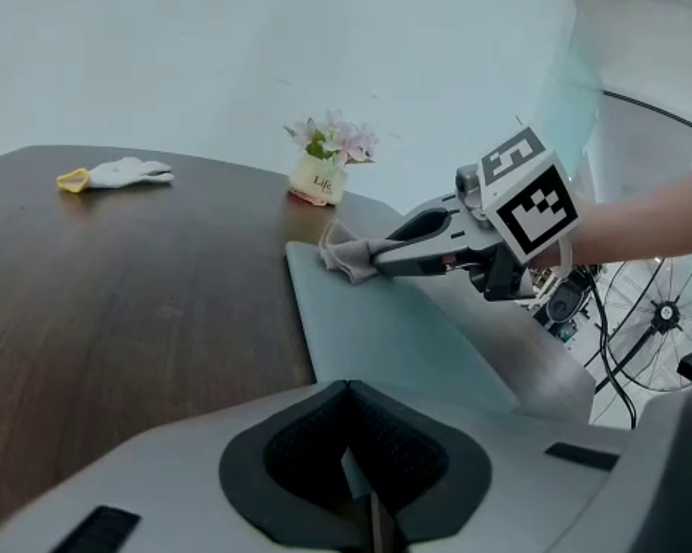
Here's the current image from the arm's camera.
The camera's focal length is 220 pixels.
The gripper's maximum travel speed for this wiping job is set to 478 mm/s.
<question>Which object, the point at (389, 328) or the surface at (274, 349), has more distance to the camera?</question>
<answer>It's the point at (389, 328).</answer>
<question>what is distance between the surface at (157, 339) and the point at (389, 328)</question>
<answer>roughly 0.167 m</answer>
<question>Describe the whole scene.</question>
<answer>A dark wooden table stands by a pale wall, with a white glove with a yellow cuff and a small pot of pink flowers towards its far side. A gripper carrying a cube with black-and-white markers holds a grey cloth against a pale green flat surface, and a person's arm reaches in from the right. Another gripper's dark jaws are in the foreground, and a spoked wheel and cables can be seen at the right.</answer>
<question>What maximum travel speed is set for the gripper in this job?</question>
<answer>The maximum travel speed is set to 478 mm/s.</answer>
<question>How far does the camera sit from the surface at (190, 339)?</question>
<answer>The depth is 0.122 m.</answer>
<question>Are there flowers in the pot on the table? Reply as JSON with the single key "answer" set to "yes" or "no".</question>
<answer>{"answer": "yes"}</answer>
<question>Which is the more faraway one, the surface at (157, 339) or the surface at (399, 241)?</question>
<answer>The surface at (399, 241) is deeper.</answer>
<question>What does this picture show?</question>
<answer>A hand-held gripper pinches a grey cloth over a pale green flat panel on a dark wooden table, with a flower pot and a glove nearby.</answer>
